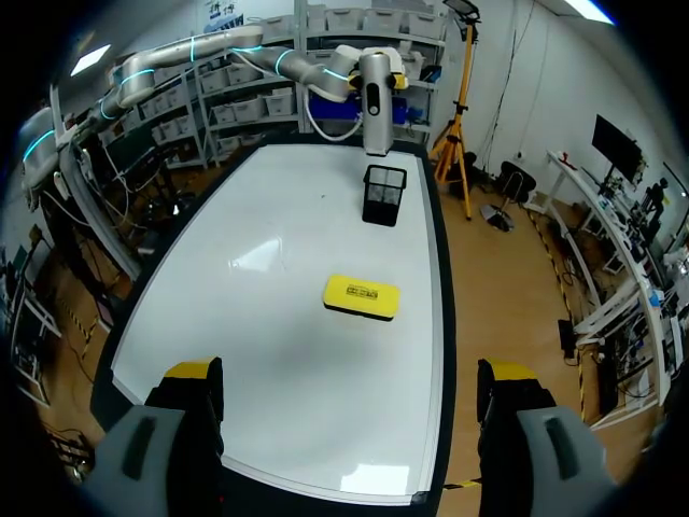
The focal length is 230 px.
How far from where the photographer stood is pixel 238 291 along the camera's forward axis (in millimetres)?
356

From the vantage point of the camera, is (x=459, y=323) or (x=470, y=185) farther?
(x=470, y=185)

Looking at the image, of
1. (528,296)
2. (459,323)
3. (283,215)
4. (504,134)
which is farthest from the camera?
(504,134)

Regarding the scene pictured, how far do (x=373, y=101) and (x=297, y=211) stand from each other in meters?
0.285

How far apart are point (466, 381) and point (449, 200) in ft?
5.100

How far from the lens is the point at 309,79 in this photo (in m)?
0.449

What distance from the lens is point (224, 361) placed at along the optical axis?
0.913 ft

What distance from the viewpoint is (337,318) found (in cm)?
33.4

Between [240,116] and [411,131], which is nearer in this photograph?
[240,116]

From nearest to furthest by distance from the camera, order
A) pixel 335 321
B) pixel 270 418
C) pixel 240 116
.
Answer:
pixel 270 418, pixel 335 321, pixel 240 116

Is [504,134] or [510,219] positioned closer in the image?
[510,219]

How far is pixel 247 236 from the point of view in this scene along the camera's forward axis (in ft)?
1.436

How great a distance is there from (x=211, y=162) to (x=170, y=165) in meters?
0.815

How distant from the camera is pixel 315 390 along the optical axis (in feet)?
0.869

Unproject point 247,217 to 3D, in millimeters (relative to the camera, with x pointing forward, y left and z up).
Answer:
(476, 237, 107)

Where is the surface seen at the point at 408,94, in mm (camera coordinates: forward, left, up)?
(1786, -594, 1727)

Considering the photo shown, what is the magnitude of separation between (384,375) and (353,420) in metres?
0.076

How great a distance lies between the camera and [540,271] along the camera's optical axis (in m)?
1.390

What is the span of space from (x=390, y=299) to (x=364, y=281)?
4.9 cm

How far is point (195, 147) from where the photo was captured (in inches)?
85.03

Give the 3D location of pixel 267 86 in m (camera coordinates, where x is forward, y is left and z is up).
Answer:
(1.741, 0.875, 1.872)

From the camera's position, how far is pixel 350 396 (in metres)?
0.261

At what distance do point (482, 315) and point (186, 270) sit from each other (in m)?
1.431
